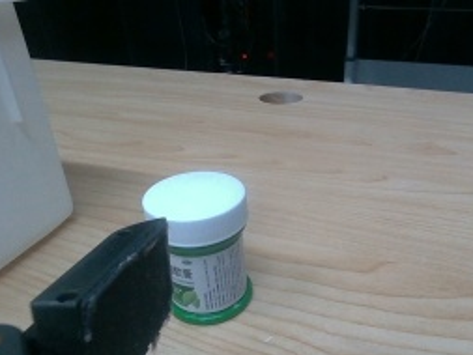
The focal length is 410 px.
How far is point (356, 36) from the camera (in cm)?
156.0
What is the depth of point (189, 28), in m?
1.710
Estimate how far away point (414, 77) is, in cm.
136.1
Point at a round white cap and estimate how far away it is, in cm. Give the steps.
Location: (197, 198)
Opposite edges: (144, 209), (245, 209)
Span in pixels = 245 - 144 = 101 px
Actual span ≈ 3.8 cm
Depth = focal length × actual span / span in pixels = 410 × 3.8 / 101 = 15.4 cm
